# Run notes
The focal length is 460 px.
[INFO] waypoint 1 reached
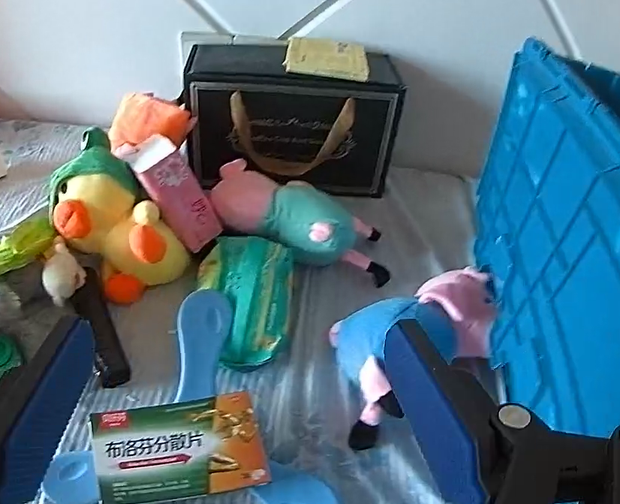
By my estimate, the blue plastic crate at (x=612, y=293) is 23.8 centimetres from the camera.
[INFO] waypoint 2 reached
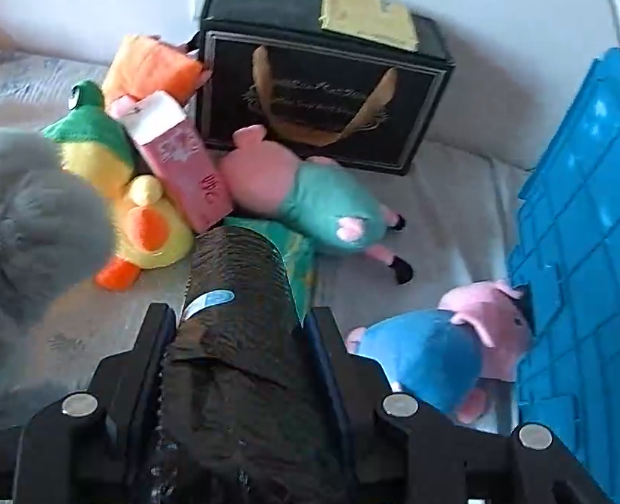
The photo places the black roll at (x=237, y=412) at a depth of 8.1 centimetres.
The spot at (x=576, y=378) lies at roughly 29.8 centimetres from the camera.
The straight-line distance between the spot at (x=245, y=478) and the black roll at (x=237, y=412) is 1.5 centimetres.
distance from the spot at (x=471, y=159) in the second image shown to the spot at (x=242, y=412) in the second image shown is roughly 61.6 centimetres
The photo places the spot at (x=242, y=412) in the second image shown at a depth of 8.1 centimetres.
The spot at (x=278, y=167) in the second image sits 42.9 centimetres from the camera.
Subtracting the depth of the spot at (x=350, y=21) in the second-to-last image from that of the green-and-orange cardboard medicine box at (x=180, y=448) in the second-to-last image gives -24.9 centimetres.
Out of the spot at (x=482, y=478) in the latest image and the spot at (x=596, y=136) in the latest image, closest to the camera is the spot at (x=482, y=478) in the latest image.
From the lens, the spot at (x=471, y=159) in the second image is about 62.4 centimetres away.
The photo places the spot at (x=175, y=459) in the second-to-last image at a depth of 33.8 centimetres.
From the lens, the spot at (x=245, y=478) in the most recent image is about 6.8 centimetres away.
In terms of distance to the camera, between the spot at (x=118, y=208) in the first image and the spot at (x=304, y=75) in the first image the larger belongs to the spot at (x=304, y=75) in the first image.
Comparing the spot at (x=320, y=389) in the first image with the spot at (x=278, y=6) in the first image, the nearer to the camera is the spot at (x=320, y=389) in the first image.
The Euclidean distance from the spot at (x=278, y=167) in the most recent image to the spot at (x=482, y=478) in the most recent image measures 38.1 centimetres.
